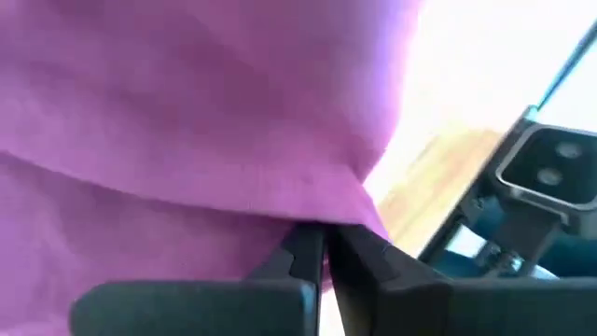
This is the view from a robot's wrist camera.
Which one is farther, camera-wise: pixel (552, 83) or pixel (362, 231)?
pixel (552, 83)
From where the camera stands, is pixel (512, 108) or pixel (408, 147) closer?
pixel (408, 147)
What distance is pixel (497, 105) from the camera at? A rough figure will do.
6 in
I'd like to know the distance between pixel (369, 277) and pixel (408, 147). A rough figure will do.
4 in
